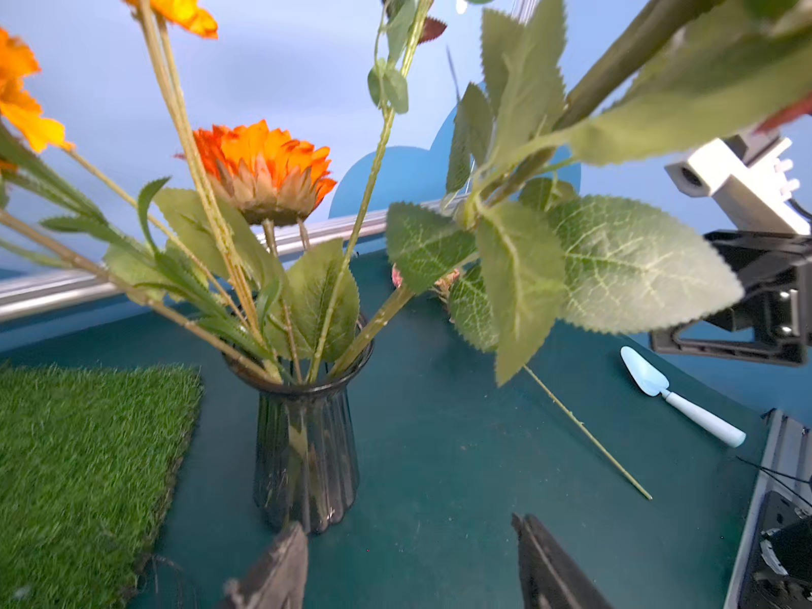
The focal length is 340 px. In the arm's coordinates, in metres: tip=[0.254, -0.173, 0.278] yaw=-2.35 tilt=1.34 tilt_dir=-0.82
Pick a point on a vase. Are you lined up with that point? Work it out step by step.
Vase: at (305, 453)
Where the gripper would land if it went straight down: below the picture
Offset right in the picture: about -0.055 m
Offset up in the picture: about 0.098 m
Picture right, in the arm's axes = (cos(yaw), sin(yaw)) = (cos(-2.35), sin(-2.35)) = (-0.703, -0.711)
Picture up, in the arm's axes = (-sin(yaw), cos(yaw)) = (0.711, -0.703)
Move = offset right * picture right + offset up * picture up = -0.055 * (-0.703, -0.711) + 0.098 * (0.711, -0.703) = (0.108, -0.030) m
Target = tip + move = (0.254, -0.173) + (0.108, -0.030) = (0.362, -0.203) m
Length of the move = sqrt(0.108^2 + (-0.030)^2) = 0.112 m
Lined up (within 0.02 m)? 0.112 >= 0.02, so no
